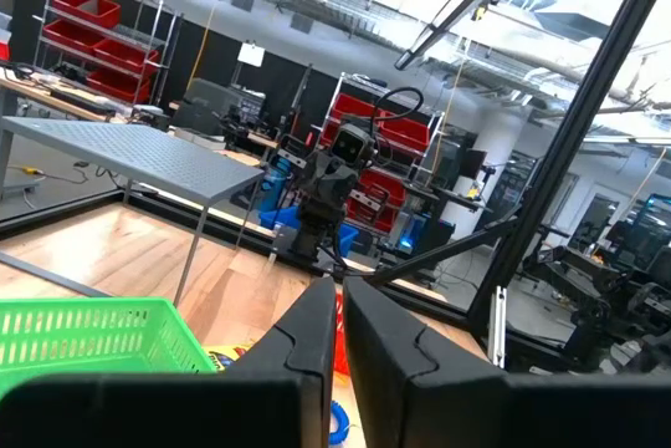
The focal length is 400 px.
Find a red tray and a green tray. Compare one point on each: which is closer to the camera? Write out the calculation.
Red tray: pixel (67, 32), depth: about 383.5 cm
Green tray: pixel (31, 336), depth: about 31.2 cm
Compare the depths: 31.2 < 383.5
Closer: green tray
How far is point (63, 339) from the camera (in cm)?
33.0
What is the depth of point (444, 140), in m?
4.159
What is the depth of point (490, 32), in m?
3.666
